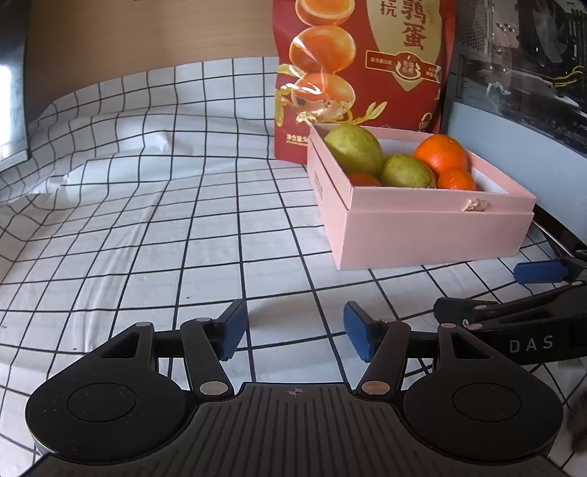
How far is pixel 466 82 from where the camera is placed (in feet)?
1.134

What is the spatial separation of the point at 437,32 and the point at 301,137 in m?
0.264

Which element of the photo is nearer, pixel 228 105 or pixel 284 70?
pixel 284 70

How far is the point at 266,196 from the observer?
0.989 ft

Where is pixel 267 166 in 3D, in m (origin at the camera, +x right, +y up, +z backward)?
(-0.037, 0.108, -0.378)

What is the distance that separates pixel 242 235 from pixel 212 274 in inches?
2.14

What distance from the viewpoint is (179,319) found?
16.2 centimetres

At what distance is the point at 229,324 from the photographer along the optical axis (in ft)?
0.345

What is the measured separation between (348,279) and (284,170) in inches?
8.69

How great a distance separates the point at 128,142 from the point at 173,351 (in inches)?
14.26

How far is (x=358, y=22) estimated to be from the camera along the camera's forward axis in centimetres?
25.9

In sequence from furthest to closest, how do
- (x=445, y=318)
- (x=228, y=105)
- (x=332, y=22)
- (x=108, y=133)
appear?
(x=228, y=105), (x=108, y=133), (x=332, y=22), (x=445, y=318)

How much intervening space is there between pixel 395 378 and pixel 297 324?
0.340 feet

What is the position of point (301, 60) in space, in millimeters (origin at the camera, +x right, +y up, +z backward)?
(10, 239, -304)

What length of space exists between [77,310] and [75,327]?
1.7 centimetres

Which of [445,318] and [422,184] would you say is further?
[422,184]

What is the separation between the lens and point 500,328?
97 mm

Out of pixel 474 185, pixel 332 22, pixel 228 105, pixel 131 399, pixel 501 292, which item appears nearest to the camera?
pixel 131 399

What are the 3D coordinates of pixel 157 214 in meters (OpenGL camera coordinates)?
(-0.148, 0.031, -0.271)

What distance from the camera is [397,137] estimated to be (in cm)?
33.1

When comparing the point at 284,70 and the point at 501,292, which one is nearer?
the point at 501,292

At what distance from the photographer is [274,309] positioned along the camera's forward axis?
0.566ft

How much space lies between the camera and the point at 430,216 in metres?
0.177
